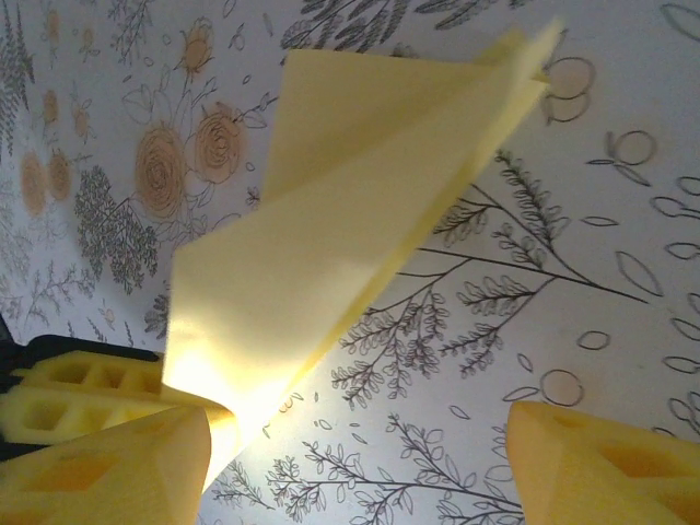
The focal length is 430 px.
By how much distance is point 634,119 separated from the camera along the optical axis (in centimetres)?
8.6

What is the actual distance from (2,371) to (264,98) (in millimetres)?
115

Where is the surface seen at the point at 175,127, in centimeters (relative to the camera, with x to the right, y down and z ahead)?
(-7.4, -5.6, 17.6)

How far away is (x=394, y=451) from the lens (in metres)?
0.13

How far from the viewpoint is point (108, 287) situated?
225 millimetres

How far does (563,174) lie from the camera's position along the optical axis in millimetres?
94

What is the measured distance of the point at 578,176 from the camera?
93mm

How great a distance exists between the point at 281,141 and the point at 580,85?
0.09 metres

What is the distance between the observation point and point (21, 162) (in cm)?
27.8

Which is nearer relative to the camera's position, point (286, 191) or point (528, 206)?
point (528, 206)

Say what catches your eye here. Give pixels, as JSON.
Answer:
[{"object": "plane", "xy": [361, 186]}]

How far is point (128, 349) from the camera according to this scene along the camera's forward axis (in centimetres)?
14.9

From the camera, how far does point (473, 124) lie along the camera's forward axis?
0.10m

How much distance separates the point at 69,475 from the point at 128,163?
165mm

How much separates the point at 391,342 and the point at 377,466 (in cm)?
4.1

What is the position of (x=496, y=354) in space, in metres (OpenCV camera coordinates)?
(0.036, 0.023, 0.108)

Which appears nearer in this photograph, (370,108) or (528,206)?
(528,206)

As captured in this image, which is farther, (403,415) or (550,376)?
(403,415)
